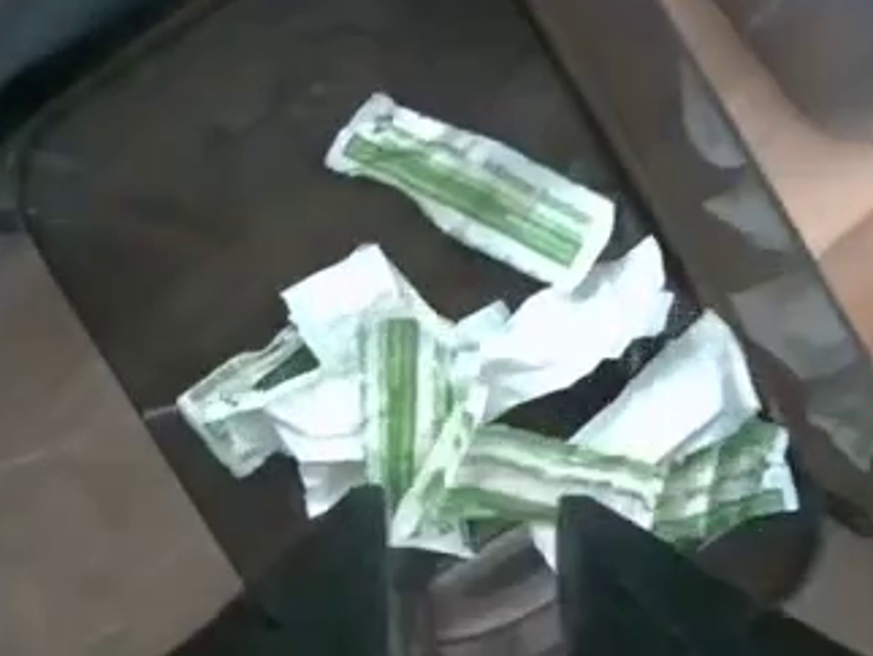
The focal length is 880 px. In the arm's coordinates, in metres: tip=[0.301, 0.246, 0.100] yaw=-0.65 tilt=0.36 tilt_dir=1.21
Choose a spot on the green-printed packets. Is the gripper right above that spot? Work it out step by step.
Green-printed packets: at (473, 410)
Going straight down, the gripper lands at: (489, 467)
Offset right in the image ≈ -0.003 m
Offset up in the image ≈ 0.012 m
Image right, in the arm's axes = (cos(yaw), sin(yaw)) = (cos(-0.65), sin(-0.65)) = (0.796, -0.605)
Image up, in the arm's axes = (-sin(yaw), cos(yaw)) = (0.605, 0.796)
Move = offset right × image right + offset up × image up = -0.003 × (0.796, -0.605) + 0.012 × (0.605, 0.796) = (0.005, 0.011) m
New position = tip + move = (0.301, 0.246) + (0.005, 0.011) = (0.306, 0.257) m
Distance to move = √(0.005² + 0.011²) = 0.012 m
Lined up (within 0.02 m)? 0.012 < 0.02, so yes
